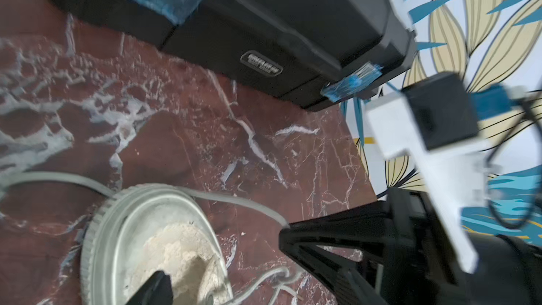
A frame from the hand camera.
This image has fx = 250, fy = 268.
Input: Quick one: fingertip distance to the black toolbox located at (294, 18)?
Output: 0.213m
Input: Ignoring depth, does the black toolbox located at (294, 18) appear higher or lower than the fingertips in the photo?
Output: higher
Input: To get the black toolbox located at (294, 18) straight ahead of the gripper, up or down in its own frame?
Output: up
